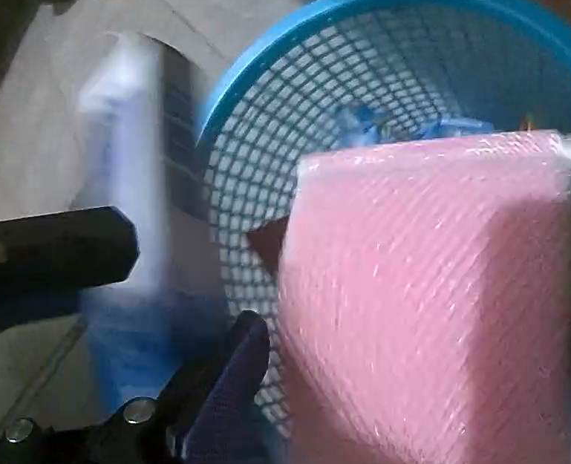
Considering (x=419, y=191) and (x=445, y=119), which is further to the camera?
(x=445, y=119)

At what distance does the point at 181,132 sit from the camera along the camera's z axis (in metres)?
0.132

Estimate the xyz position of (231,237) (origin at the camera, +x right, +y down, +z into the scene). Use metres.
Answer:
(-0.035, 0.003, 0.289)

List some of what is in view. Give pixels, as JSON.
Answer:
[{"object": "pink mesh sponge", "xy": [431, 307]}]

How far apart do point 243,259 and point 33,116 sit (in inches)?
37.41

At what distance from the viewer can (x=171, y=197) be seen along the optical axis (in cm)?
12.2

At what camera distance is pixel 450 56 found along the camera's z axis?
25.6 cm

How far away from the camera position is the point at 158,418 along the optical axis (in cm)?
7.7

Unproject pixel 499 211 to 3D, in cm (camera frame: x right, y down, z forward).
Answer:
(4.7, -0.4, 9.4)

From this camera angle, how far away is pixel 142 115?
0.409 ft

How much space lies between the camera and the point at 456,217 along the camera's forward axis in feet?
0.322

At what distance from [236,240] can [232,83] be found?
9.7 cm

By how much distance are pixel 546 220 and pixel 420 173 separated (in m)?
0.033

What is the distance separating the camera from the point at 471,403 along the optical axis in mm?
80

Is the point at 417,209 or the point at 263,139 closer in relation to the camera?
the point at 417,209

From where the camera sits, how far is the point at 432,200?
10.3 centimetres

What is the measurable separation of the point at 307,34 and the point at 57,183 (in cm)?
74.9

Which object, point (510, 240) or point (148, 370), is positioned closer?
point (510, 240)
